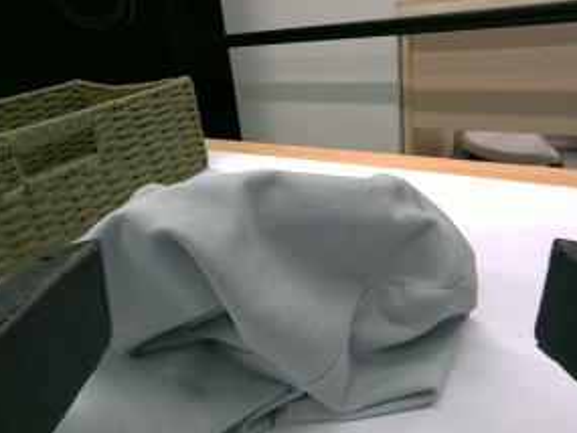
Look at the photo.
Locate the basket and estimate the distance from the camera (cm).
7,195, 39.0 centimeters
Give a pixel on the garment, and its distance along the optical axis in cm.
290,276, 22.1 centimeters
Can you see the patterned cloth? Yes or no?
no
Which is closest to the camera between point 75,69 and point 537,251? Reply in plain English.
Should be point 537,251.
